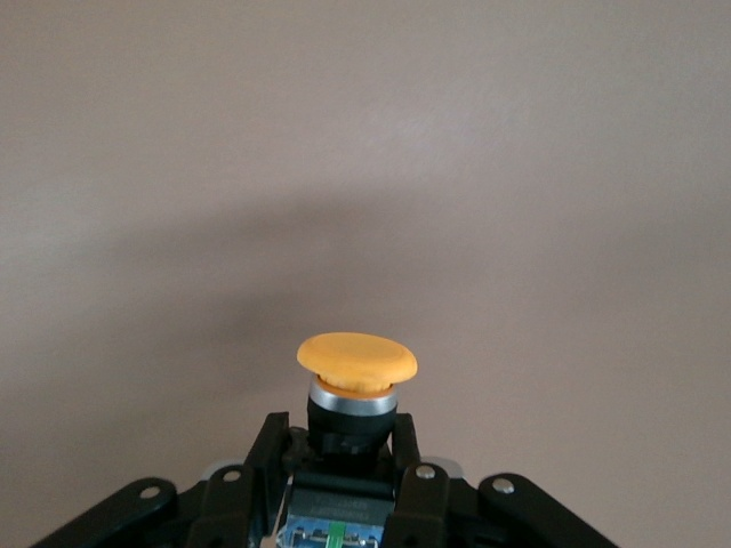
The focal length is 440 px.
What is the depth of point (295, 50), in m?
0.32
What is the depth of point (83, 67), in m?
0.32
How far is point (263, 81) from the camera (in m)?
0.33
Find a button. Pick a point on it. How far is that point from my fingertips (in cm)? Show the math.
Where the fingertips would meet: pixel (339, 436), depth ≈ 16.4 cm
Button: pixel (356, 362), depth ≈ 13.8 cm
Ahead = object depth − fingertip depth = 13.8 − 16.4 = -2.6 cm
Right of the fingertips ≈ 0.7 cm
Down from the fingertips ≈ -3.3 cm
Straight-line distance = √(ahead² + right² + down²) = √((-2.6)² + 0.7² + (-3.3)²) = 4.3 cm
